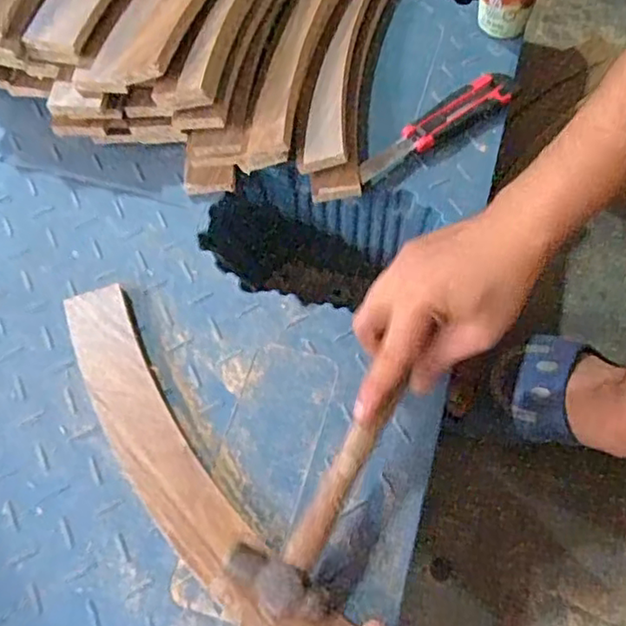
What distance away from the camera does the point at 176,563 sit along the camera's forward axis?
47.9 cm

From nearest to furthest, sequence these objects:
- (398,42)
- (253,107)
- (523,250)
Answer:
1. (523,250)
2. (253,107)
3. (398,42)

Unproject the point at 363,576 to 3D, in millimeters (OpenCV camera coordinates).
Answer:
(40, 181, 463)

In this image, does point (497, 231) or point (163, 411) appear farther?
point (163, 411)

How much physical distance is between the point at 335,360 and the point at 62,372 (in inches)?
8.63

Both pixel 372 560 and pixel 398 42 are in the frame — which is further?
pixel 398 42

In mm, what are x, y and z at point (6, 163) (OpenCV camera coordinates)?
(-284, -147, 630)

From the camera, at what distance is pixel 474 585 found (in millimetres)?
582

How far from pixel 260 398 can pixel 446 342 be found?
0.537 ft

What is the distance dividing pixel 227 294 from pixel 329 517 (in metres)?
0.207

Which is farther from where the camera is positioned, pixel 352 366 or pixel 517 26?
pixel 517 26

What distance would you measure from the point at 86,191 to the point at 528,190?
40.6 cm

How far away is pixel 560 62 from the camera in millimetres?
771

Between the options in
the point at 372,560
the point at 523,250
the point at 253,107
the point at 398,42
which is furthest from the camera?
the point at 398,42

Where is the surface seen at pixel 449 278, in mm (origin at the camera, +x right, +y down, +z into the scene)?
(95, -25, 416)

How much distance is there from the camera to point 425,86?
2.124ft

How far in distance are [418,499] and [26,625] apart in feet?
0.910

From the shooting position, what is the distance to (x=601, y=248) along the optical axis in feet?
2.239

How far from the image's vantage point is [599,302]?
67.6 cm

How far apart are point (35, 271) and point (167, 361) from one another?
14.9 cm

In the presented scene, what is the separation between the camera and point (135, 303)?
559 millimetres

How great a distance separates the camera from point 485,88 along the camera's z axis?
0.601 meters

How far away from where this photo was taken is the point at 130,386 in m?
0.520
